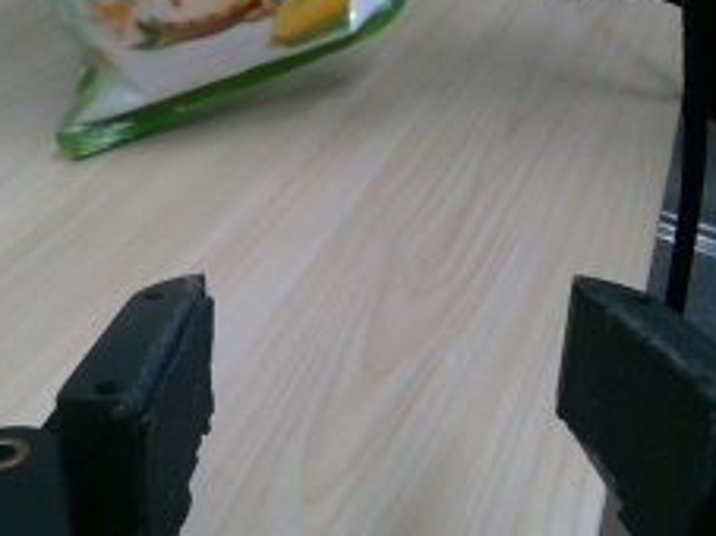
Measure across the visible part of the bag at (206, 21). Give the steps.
Real size ≈ 14.6 cm
Edges: (66, 31), (400, 8)
Size in pixels = √((400 − 66)² + (31 − 8)²) = 335 px
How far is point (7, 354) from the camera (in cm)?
19.4
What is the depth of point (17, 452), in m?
0.067
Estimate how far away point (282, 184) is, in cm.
25.9
